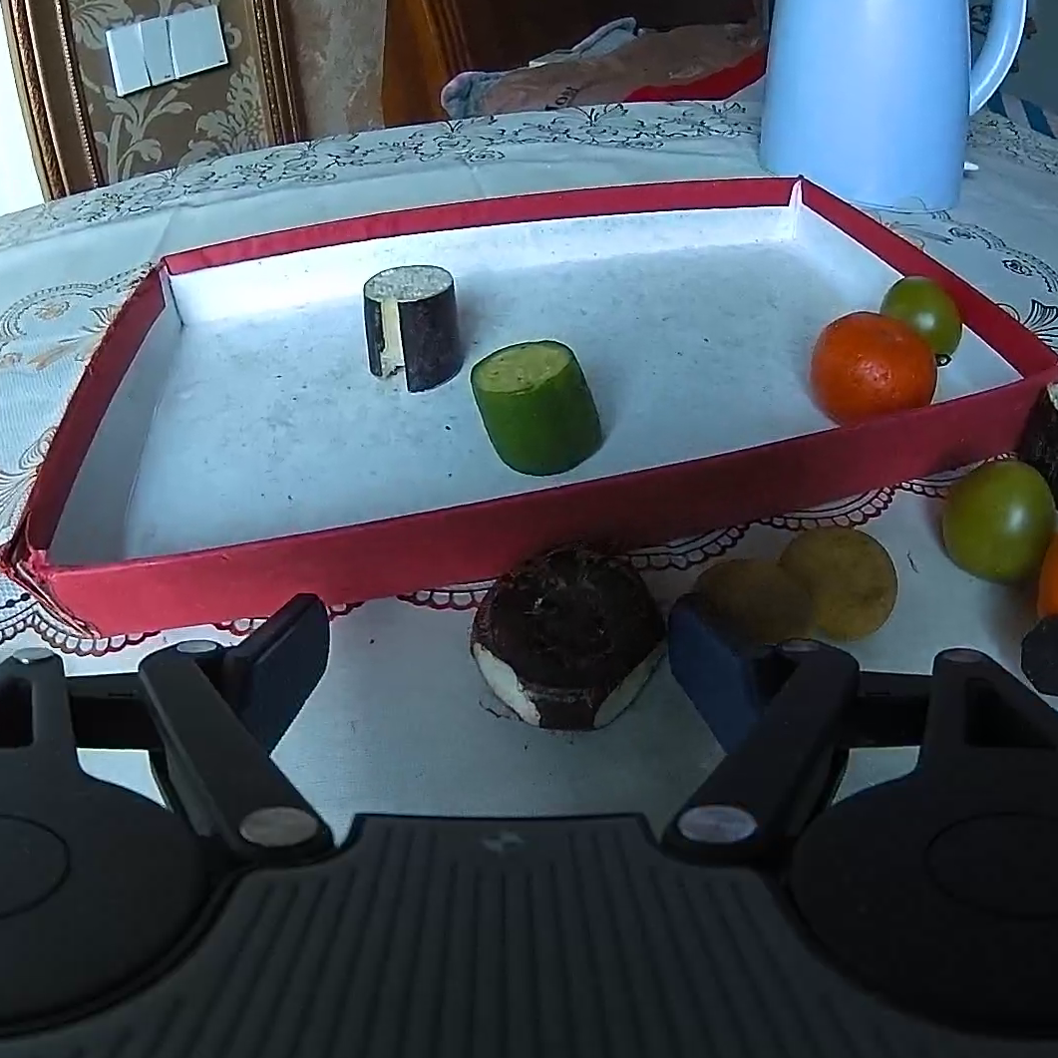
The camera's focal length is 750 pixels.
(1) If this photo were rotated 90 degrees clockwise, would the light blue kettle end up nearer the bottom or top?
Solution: bottom
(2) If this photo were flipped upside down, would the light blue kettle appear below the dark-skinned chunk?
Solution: yes
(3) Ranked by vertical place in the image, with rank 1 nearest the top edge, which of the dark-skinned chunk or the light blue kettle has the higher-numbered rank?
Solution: the dark-skinned chunk
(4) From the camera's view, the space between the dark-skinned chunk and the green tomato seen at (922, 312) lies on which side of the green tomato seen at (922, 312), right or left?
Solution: left
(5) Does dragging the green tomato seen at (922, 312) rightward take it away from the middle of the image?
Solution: yes
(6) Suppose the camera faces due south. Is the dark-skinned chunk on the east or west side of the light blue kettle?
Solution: east
